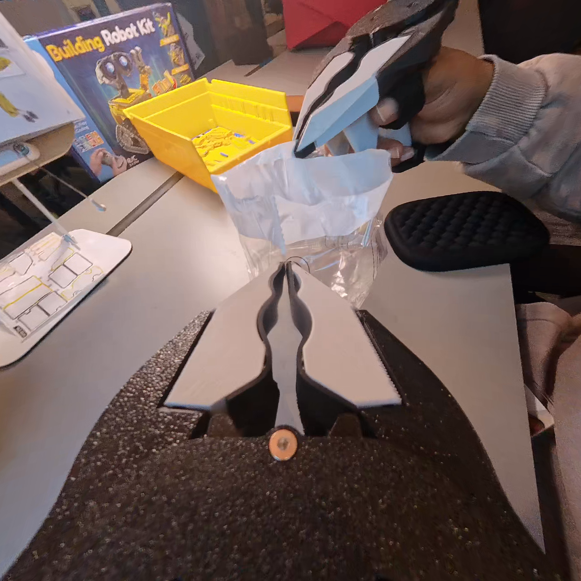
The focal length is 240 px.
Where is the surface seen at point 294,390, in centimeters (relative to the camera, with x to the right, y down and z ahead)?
(0.4, 9.9, 24.1)

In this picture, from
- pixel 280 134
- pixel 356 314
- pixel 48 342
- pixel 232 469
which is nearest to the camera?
pixel 232 469

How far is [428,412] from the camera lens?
0.205 feet

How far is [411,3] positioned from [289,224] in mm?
185

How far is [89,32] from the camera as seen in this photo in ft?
1.412

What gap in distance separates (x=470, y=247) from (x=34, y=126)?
499mm

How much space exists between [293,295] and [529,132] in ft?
0.913

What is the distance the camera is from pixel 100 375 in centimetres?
27.5

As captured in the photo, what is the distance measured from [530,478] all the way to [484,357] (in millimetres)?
94

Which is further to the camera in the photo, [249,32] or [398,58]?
[249,32]

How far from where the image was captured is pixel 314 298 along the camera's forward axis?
104 millimetres

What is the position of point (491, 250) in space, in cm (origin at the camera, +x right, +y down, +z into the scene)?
(23.9, -4.7, 29.0)

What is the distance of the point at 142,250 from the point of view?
397 mm

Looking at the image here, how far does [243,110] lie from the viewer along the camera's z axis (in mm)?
549

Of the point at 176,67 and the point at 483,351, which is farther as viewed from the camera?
the point at 176,67

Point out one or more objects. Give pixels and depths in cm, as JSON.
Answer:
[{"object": "blue toy box", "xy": [103, 63], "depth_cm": 46.1}, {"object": "plastic bag", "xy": [314, 201], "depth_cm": 15.2}, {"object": "yellow bin", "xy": [176, 135], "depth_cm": 40.0}, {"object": "grey table", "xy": [151, 301], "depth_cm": 33.1}]

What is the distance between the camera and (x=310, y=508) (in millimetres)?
43

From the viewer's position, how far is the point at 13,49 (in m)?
0.248
